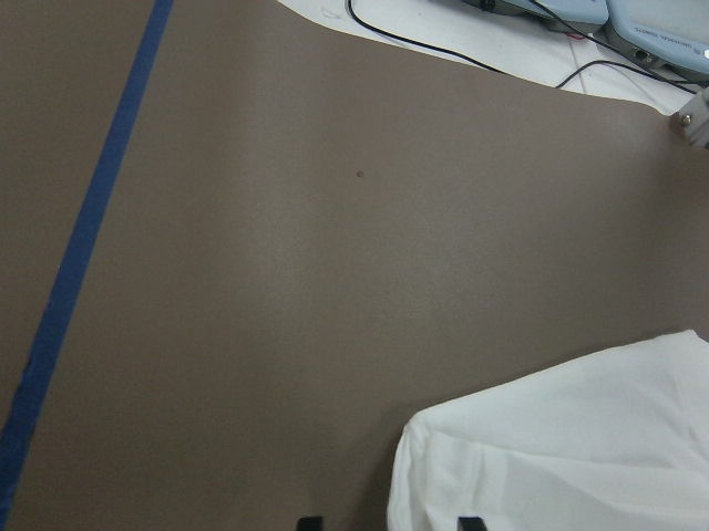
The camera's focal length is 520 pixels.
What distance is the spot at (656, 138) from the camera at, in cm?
37.3 cm.

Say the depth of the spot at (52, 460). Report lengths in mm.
177 mm.

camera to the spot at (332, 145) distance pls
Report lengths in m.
0.284 m.

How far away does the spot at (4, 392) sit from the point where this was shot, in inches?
7.2 in.

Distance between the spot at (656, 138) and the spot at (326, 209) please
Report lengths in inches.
10.5 in.

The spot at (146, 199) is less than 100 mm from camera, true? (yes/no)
No.

